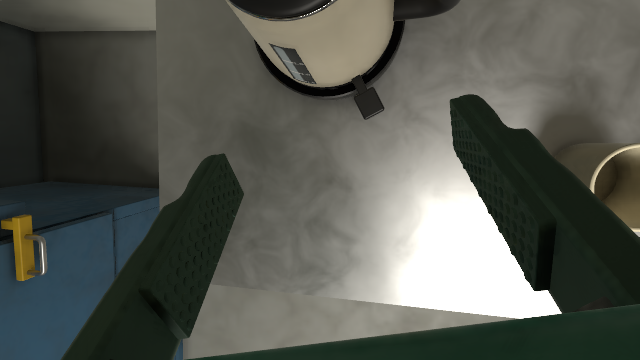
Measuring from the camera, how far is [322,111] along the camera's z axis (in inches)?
17.62

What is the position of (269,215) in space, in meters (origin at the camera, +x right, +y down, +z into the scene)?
(-0.068, 0.048, 0.476)

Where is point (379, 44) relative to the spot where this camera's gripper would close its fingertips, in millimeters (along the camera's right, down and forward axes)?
(54, -125, 216)

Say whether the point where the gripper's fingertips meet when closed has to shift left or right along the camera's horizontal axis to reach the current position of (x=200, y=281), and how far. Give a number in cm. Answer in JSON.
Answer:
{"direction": "left", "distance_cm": 4.4}

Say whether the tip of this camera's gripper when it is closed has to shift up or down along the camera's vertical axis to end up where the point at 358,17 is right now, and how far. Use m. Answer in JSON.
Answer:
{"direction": "up", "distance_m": 0.111}

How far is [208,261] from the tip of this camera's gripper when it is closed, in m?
0.066

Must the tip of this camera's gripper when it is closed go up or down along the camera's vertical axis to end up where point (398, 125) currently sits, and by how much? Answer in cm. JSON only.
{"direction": "up", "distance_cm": 5.4}

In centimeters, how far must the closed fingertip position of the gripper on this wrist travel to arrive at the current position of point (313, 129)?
31.1

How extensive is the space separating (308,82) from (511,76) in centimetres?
23.4

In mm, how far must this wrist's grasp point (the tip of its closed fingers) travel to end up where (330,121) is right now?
308

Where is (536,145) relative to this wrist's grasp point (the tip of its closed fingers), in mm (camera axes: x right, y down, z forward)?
(49, 4, -54)

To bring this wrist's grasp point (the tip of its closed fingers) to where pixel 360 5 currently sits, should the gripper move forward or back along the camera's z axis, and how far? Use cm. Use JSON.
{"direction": "forward", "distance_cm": 11.3}

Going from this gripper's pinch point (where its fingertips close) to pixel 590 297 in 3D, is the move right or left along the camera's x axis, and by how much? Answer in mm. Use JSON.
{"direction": "right", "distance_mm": 42}

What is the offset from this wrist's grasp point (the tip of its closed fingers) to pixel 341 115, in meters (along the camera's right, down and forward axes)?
(0.020, -0.068, 0.299)

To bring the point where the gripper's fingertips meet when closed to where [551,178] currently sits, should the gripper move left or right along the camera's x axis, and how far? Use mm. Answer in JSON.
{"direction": "right", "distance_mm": 45}

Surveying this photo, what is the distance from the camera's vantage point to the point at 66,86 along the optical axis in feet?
4.877

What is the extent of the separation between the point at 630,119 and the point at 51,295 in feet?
3.782

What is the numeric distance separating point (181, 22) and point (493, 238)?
1.584 ft

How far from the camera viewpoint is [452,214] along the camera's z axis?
436mm

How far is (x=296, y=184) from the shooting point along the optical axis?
46.4 centimetres
